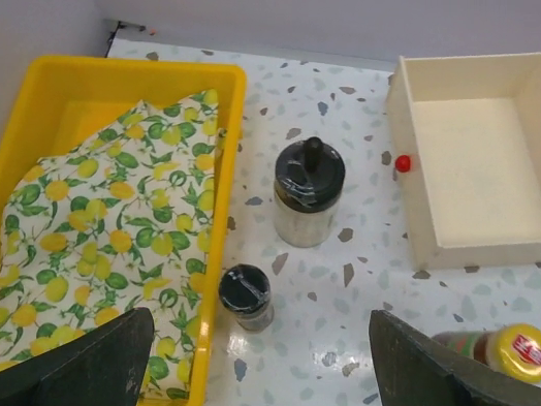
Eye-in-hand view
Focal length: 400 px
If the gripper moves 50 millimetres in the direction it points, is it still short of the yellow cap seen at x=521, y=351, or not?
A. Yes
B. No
B
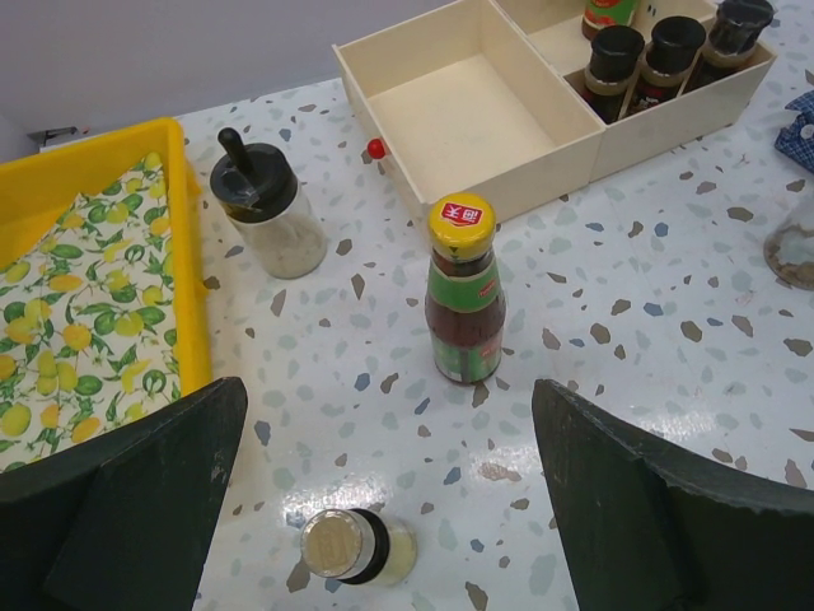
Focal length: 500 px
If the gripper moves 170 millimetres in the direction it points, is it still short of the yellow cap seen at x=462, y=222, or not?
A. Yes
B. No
B
